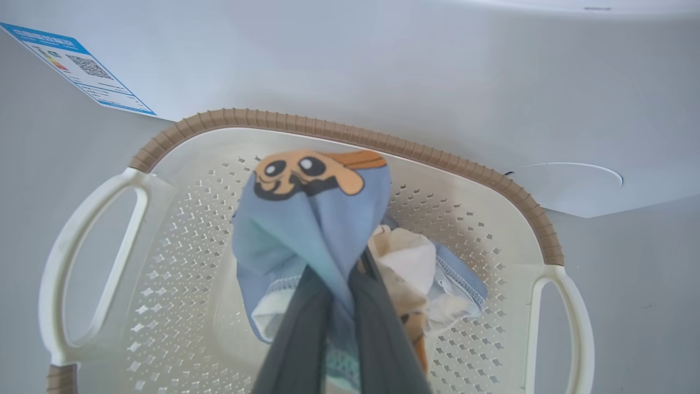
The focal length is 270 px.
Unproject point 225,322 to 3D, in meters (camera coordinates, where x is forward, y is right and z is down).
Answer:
(0.247, -0.114, 0.122)

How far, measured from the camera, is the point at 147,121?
0.323 m

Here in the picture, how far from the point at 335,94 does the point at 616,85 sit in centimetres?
16.6

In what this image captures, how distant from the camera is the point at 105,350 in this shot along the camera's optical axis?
158 mm

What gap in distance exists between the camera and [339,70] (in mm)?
172

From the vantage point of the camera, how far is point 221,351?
236 millimetres

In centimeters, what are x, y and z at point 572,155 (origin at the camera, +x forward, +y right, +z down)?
(21.1, 18.2, -2.9)

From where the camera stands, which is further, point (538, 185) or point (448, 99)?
point (538, 185)

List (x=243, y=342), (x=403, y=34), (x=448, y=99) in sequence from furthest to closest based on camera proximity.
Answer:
(x=243, y=342)
(x=448, y=99)
(x=403, y=34)

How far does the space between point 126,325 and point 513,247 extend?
0.923 feet

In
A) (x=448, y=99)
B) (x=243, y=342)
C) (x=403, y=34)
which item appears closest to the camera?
(x=403, y=34)

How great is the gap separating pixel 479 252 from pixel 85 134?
457 millimetres

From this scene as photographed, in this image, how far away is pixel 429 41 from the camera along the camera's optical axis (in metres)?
0.137

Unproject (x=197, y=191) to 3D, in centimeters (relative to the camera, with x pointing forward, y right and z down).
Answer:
(22.1, -12.5, 0.1)

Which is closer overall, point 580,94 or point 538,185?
point 580,94

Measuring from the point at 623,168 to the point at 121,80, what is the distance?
17.57 inches

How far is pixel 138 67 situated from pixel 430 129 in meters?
0.246

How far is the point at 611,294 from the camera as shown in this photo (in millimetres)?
324

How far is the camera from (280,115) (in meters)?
0.186

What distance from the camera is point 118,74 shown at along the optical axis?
0.753 ft

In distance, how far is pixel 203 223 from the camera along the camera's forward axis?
0.760 feet

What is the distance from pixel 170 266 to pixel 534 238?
0.275 metres

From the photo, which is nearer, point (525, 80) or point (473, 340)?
point (525, 80)
